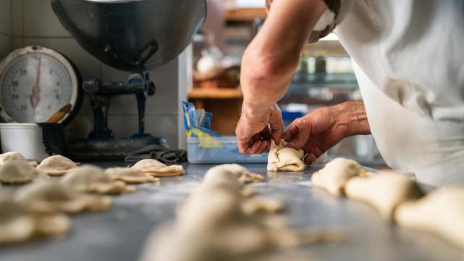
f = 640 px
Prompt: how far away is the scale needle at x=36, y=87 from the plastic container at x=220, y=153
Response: 0.49 meters.

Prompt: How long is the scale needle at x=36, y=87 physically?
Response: 0.13 meters.

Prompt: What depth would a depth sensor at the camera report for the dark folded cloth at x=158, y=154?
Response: 1.41 meters.

